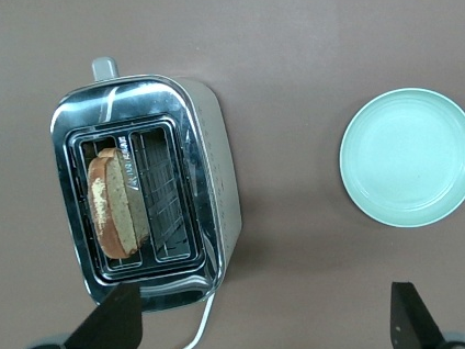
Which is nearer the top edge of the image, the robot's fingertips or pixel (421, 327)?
the robot's fingertips
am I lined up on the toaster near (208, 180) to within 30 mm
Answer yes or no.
no
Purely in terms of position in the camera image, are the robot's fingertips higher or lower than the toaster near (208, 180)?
lower
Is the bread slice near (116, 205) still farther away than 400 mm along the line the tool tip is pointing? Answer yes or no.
no
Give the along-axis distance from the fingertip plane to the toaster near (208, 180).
277 mm
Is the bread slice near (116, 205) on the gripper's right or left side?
left
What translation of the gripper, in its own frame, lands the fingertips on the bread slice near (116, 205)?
159 mm left; 30 mm down; 237 mm forward
